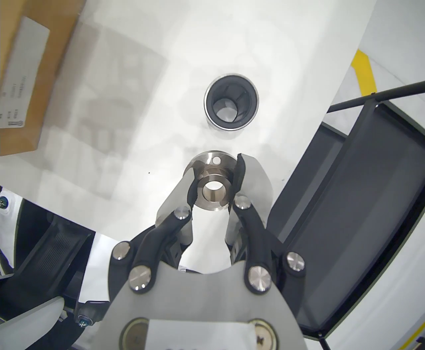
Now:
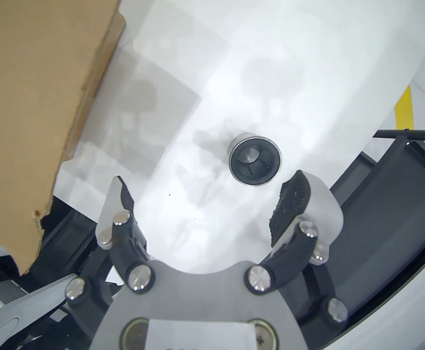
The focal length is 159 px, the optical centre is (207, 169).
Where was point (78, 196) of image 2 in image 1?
[47, 192]
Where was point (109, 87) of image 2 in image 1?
[71, 63]
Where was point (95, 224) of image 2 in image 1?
[77, 238]
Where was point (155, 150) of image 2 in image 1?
[128, 124]
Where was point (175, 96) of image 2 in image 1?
[142, 62]
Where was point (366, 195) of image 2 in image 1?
[346, 160]
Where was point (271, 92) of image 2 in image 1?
[238, 48]
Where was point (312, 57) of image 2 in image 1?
[272, 11]
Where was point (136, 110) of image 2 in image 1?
[102, 83]
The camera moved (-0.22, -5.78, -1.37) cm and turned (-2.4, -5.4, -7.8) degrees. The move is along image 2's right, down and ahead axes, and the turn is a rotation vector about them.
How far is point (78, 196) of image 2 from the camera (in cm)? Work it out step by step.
In image 1: (47, 192)
Lens distortion: too large to triangulate
Estimated depth ≈ 28.8 cm
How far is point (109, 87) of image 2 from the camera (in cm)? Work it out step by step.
In image 1: (71, 63)
Lens distortion: too large to triangulate
Estimated depth ≈ 22.5 cm
